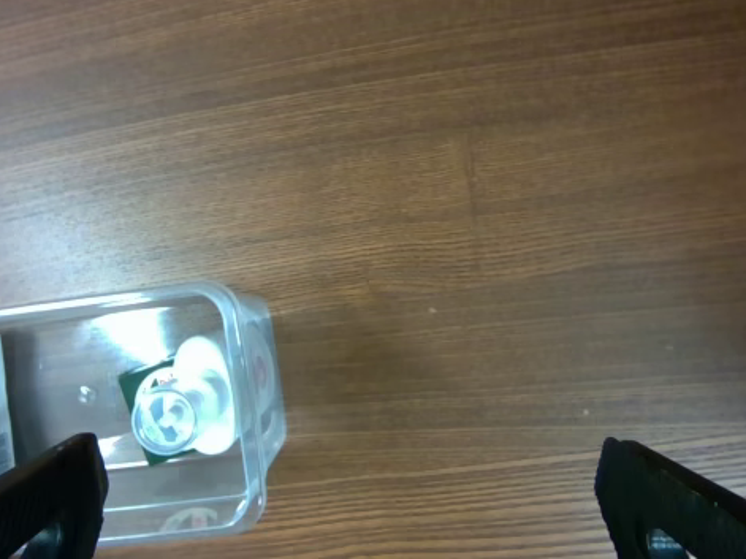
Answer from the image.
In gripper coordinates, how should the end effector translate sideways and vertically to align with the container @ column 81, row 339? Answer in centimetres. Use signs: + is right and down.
(-20.9, 13.0)
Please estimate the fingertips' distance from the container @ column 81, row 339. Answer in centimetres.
34.9
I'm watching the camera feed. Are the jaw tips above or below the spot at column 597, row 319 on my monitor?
below
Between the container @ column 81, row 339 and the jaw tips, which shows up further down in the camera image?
the jaw tips
